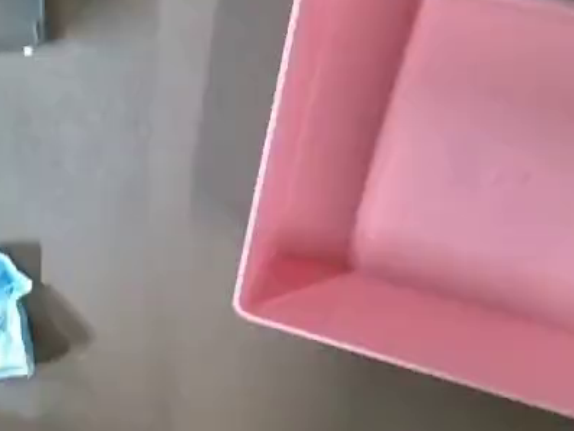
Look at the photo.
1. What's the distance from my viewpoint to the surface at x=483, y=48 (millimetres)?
401 mm
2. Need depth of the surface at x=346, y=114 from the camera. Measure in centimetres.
43.4 cm
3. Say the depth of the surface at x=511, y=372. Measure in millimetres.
402 mm
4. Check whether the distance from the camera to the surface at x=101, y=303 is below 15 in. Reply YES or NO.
NO
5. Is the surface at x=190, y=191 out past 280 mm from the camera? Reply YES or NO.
YES
